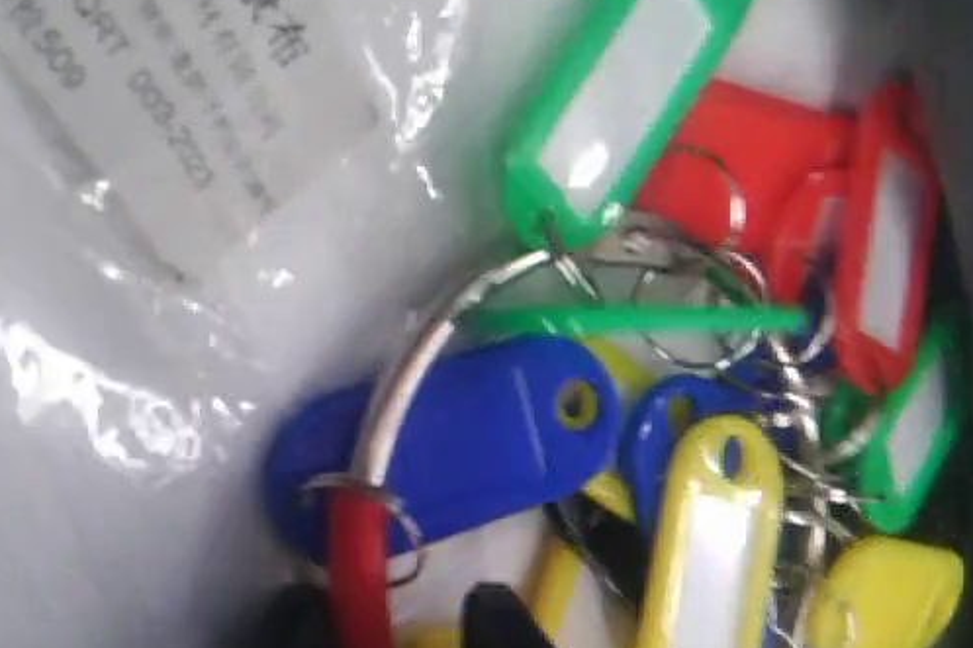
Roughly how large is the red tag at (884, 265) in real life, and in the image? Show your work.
True span ≈ 4.2 cm
Edges: (867, 390), (910, 89)
Apparent span = √((910 − 867)² + (390 − 89)²) = 304 px
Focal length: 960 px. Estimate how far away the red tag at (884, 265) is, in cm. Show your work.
Distance = focal length × true span / apparent span = 960 × 4.2 / 304 = 13.3 cm
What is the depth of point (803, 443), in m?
0.14
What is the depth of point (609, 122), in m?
0.11
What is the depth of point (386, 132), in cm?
11.0
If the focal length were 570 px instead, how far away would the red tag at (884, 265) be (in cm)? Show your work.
Distance = focal length × true span / apparent span = 570 × 4.2 / 304 = 7.9 cm
